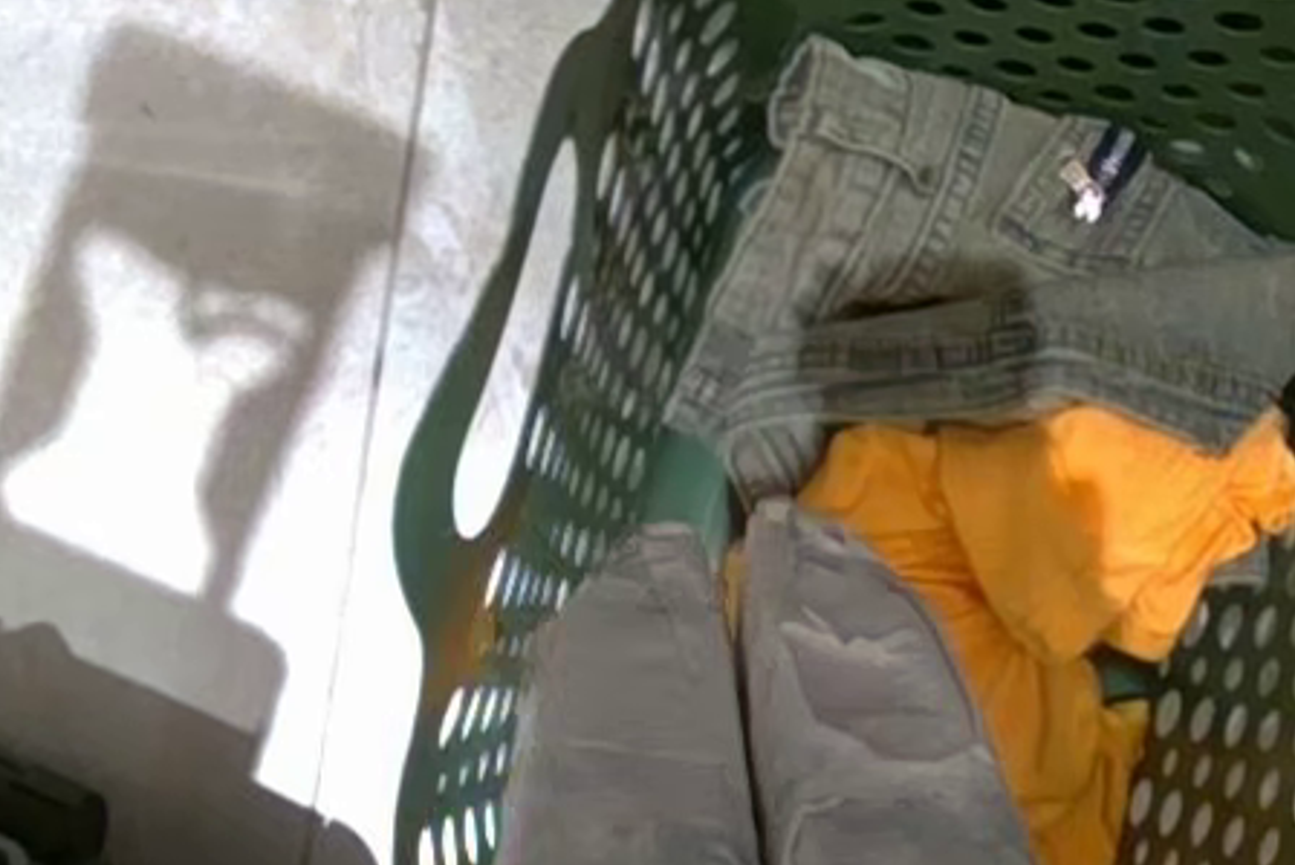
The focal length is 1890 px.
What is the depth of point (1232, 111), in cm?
64.7
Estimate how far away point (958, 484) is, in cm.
67.4
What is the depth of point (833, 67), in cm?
66.8
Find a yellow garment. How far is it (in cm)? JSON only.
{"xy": [1062, 525], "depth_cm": 66.8}
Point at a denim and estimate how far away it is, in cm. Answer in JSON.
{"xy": [932, 302], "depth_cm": 67.9}
